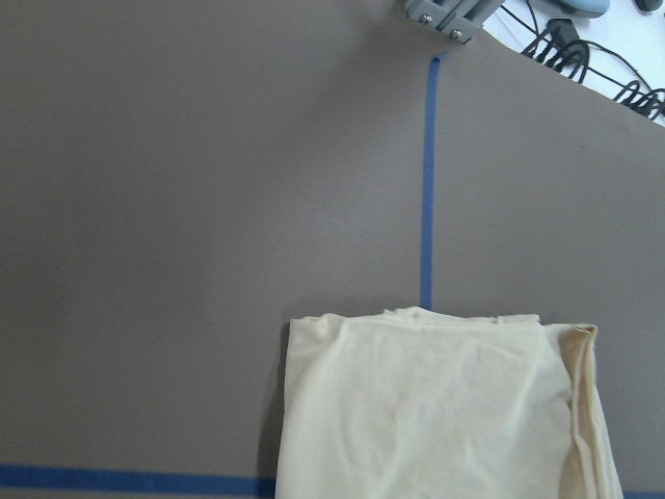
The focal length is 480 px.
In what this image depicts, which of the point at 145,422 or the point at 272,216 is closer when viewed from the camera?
the point at 145,422

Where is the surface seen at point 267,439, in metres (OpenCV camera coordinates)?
(-0.037, 0.106, 0.274)

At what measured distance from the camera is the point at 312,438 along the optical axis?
270 mm

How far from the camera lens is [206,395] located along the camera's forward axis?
0.264 meters

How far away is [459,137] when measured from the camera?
1.340 feet

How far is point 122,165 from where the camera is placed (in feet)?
0.916

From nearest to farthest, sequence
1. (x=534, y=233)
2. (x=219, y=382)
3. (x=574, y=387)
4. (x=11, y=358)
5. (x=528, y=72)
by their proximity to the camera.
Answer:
(x=11, y=358)
(x=219, y=382)
(x=574, y=387)
(x=534, y=233)
(x=528, y=72)

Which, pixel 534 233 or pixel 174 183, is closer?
pixel 174 183

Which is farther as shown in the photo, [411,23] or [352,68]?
[411,23]

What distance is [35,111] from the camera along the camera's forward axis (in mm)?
266

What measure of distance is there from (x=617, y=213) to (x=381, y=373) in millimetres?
327

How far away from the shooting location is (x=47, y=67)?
27.6 centimetres

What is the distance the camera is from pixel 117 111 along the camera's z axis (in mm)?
287

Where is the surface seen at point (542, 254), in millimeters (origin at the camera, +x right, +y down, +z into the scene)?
(180, 2, 414)

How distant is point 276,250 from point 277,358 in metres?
0.067

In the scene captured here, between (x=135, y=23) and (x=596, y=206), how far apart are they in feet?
1.391

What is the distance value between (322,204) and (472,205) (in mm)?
135

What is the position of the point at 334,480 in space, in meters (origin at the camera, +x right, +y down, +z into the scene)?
(0.001, 0.128, 0.270)

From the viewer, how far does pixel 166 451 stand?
9.79 inches

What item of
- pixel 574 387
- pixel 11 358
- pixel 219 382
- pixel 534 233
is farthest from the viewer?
pixel 534 233

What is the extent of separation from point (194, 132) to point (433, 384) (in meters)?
0.223

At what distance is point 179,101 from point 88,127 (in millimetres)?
57

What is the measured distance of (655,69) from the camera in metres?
0.831
